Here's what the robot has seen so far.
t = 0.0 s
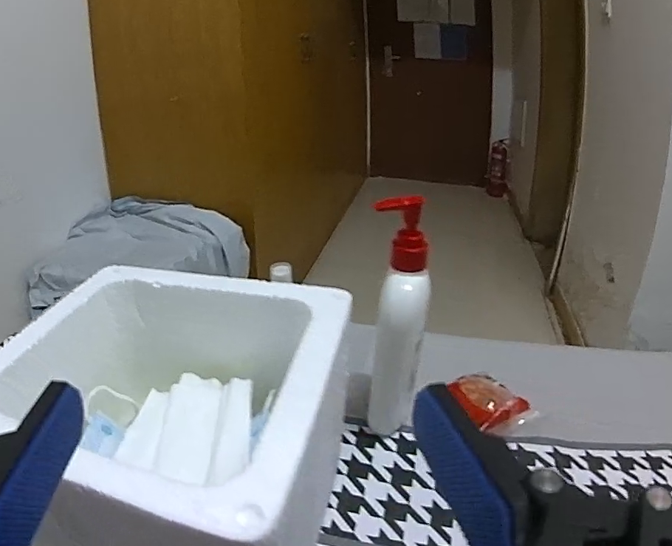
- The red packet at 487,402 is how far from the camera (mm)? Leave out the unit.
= 381
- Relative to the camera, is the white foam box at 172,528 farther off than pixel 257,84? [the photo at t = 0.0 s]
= no
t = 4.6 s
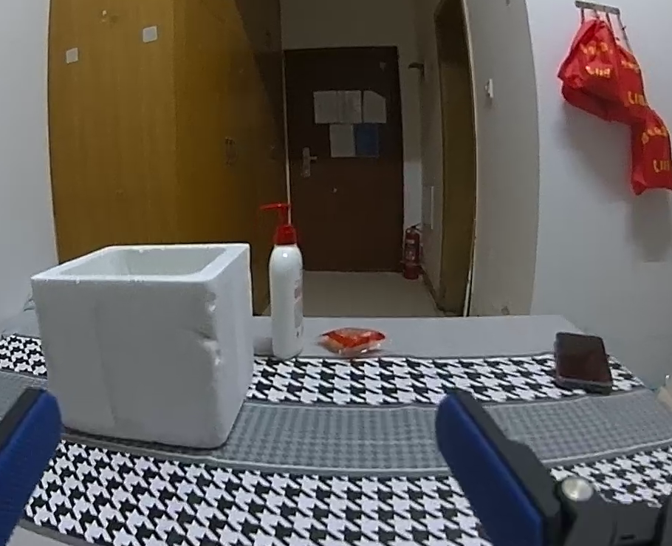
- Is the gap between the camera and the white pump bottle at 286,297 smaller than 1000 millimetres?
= yes
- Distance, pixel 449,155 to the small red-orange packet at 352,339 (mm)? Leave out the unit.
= 2547
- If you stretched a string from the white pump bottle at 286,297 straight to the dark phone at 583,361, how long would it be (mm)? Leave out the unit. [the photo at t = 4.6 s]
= 403
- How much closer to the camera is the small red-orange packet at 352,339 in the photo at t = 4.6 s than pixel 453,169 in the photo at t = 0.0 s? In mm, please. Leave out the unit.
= 3136
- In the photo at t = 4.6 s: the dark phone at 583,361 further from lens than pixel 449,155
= no
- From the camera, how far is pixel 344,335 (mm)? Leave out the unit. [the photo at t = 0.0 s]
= 240
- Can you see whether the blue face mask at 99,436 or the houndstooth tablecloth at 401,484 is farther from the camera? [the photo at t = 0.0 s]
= houndstooth tablecloth
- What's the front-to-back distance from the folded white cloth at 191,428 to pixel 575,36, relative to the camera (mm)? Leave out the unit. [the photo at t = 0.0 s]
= 1823
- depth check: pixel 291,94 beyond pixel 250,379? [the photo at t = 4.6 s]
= yes
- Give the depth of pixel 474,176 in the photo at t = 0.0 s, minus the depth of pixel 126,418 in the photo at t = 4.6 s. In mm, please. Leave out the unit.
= 3345
